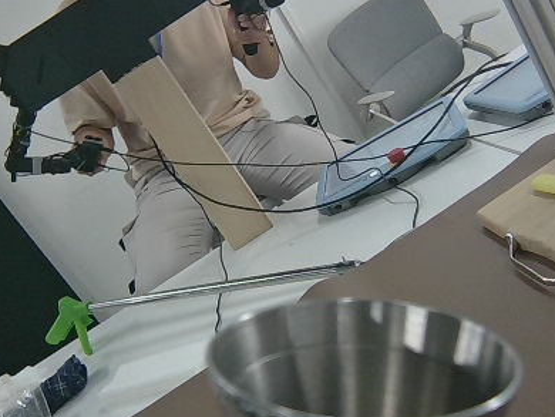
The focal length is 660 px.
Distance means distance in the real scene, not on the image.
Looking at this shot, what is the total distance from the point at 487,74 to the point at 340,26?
1.207m

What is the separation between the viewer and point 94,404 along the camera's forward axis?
3.448ft

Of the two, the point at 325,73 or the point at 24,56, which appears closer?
the point at 24,56

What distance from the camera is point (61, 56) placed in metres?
1.175

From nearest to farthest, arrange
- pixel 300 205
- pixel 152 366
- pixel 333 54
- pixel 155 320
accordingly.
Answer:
pixel 152 366 → pixel 155 320 → pixel 300 205 → pixel 333 54

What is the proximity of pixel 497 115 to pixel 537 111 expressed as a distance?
0.368 feet

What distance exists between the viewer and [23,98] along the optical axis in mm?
1187

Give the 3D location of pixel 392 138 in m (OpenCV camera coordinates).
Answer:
(0.218, -0.133, 1.253)

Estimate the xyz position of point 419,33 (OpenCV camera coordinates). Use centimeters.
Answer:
(54.0, -66.8, 251.2)

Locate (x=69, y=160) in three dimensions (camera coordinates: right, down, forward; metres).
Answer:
(-0.468, -0.109, 1.499)

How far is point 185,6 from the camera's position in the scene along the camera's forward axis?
119.3 cm

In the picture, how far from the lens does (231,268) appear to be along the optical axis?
124.4 centimetres

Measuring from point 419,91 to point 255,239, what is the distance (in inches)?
53.12

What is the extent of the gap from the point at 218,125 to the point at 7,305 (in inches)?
48.13

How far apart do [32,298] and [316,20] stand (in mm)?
1492

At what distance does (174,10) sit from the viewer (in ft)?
3.905

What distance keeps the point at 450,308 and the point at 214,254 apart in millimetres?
874

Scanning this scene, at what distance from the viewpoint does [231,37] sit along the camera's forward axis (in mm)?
1704

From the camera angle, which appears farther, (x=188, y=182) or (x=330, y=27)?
(x=330, y=27)

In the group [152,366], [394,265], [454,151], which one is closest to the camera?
[394,265]

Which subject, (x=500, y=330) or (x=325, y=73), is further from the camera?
(x=325, y=73)

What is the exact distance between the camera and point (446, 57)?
2.480 metres

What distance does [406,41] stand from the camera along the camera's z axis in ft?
8.192
